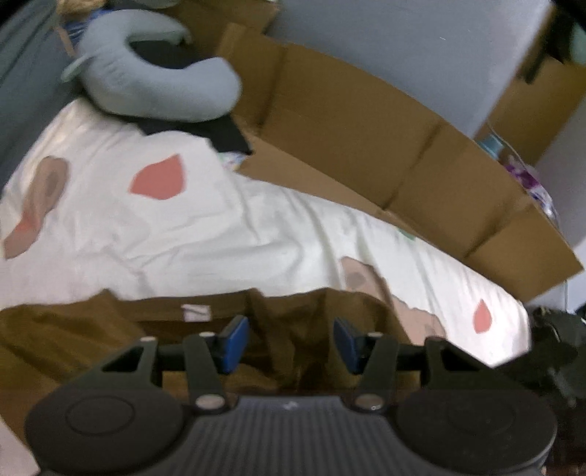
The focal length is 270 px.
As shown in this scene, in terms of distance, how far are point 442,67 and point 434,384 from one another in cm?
50.3

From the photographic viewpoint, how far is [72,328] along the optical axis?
17.9 centimetres

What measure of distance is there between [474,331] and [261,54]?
644 mm

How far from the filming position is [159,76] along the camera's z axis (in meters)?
0.278

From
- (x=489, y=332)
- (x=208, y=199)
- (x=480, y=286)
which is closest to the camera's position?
(x=208, y=199)

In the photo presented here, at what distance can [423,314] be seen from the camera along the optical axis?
36.0cm

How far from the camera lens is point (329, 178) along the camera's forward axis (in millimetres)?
528

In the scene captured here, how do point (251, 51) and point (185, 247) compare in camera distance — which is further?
point (251, 51)

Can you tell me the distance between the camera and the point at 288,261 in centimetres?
34.0

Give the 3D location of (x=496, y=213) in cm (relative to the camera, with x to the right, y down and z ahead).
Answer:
(39.1, -7.4, 39.7)

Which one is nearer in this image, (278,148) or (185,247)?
(185,247)

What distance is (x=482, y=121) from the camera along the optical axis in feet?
1.244

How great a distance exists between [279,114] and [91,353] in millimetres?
513

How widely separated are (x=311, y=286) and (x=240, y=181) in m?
0.195

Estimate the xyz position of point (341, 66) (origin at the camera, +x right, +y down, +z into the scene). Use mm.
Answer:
(85, -323, 374)

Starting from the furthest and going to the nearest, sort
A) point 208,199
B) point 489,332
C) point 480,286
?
1. point 480,286
2. point 489,332
3. point 208,199

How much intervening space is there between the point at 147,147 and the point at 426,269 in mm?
474

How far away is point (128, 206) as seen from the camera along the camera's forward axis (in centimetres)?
27.2

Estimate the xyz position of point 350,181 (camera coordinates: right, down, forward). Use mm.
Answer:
(116, -144, 519)

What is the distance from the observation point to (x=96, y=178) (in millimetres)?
260

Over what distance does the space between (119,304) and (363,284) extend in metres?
0.306

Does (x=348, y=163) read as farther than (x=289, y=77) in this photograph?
Yes

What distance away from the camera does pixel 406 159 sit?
17.20 inches
